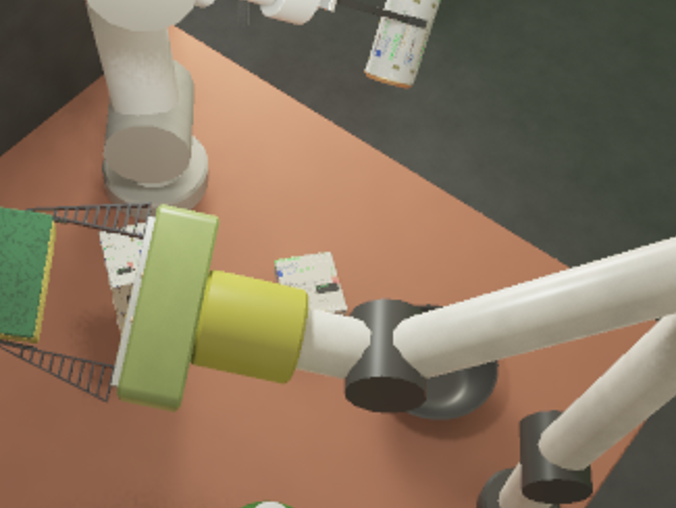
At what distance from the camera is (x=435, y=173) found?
6.998 ft

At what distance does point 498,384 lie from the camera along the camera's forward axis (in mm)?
1116

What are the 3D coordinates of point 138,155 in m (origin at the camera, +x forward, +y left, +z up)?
(1.114, 0.232, 0.115)

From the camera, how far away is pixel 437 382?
110.6cm

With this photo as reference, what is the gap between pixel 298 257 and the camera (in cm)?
115.9

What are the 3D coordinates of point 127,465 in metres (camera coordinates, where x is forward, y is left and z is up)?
(1.017, 0.227, -0.229)

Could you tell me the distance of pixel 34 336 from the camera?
2.242 feet

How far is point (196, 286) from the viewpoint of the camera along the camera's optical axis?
697 millimetres

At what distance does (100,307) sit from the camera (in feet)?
3.695

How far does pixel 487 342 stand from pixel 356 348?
96 millimetres

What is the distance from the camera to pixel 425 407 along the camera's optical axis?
3.554 feet
